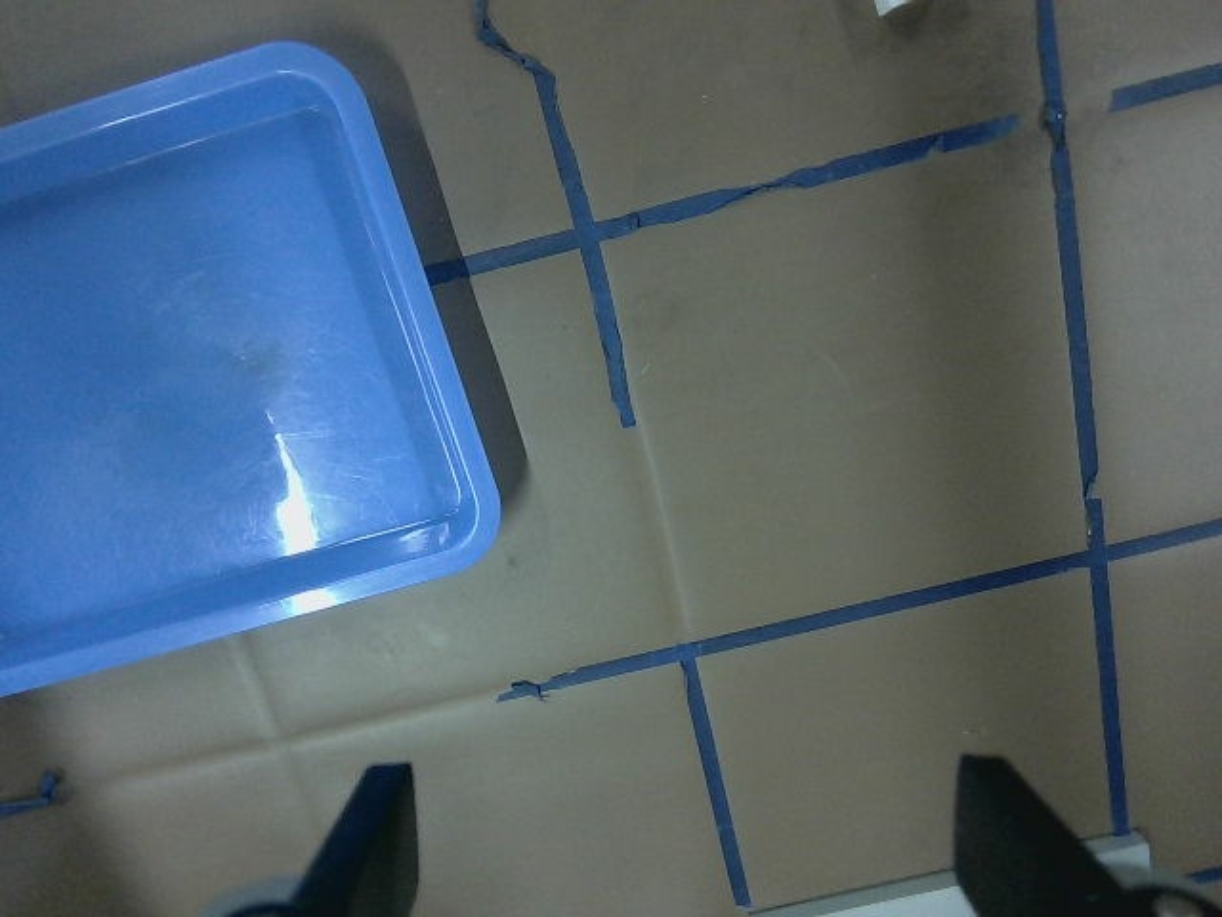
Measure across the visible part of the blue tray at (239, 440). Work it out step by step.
Physical size ≈ 26.4 cm
Edges: (111, 94), (257, 626)
Size in pixels = sqrt((257 - 111)^2 + (626 - 94)^2) = 552 px
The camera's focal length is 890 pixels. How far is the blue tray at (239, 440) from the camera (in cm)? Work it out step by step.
Depth = focal length * physical size / size in pixels = 890 * 26.4 / 552 = 42.6 cm
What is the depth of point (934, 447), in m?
0.480
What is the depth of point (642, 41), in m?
0.422
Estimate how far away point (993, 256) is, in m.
0.453
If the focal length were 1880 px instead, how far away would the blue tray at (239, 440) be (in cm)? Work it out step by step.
Depth = focal length * physical size / size in pixels = 1880 * 26.4 / 552 = 89.9 cm
